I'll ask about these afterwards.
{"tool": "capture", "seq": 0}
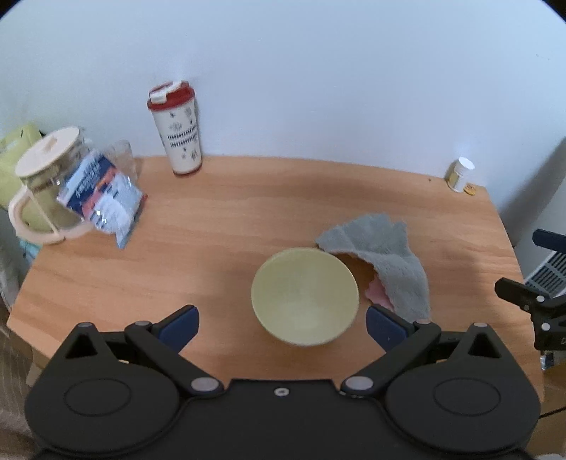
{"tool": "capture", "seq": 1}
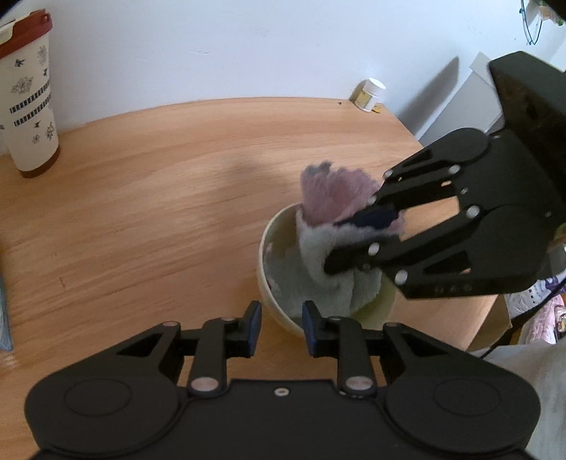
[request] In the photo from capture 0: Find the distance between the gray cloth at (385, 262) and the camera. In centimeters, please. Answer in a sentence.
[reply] I'd say 33.4 cm.
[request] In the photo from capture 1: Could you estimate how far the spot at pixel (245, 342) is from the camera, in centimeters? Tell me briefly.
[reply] 9.6 cm.
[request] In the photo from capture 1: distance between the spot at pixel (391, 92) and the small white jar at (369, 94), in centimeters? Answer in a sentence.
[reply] They're about 12.5 cm apart.
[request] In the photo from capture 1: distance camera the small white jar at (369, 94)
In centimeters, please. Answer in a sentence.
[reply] The depth is 45.9 cm.
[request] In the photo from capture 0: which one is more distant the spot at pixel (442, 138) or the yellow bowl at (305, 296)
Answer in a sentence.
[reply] It would be the spot at pixel (442, 138).
